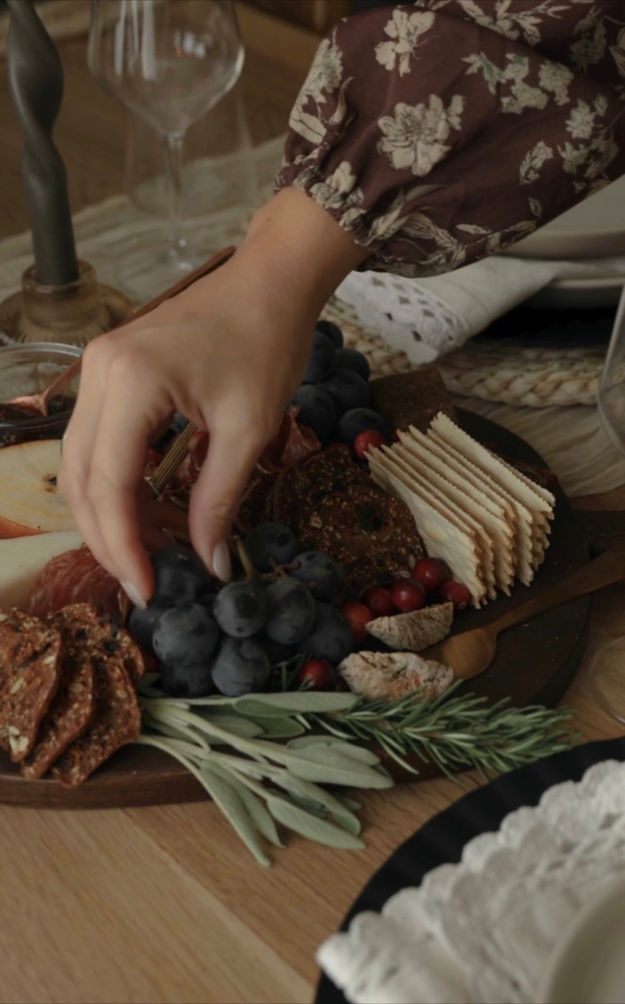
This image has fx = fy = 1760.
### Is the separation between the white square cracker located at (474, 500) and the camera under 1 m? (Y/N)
Y

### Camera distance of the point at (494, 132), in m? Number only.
0.661

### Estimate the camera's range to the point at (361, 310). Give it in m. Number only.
0.911

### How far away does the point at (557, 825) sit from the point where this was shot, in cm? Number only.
56.7

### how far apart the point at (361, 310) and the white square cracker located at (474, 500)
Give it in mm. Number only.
211

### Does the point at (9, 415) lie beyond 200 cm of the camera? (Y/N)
N

